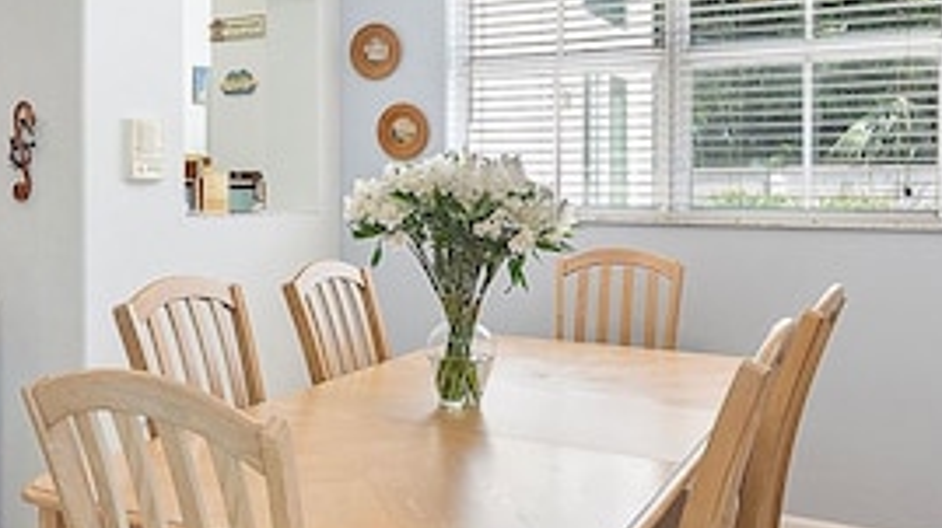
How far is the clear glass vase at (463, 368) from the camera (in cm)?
228.8
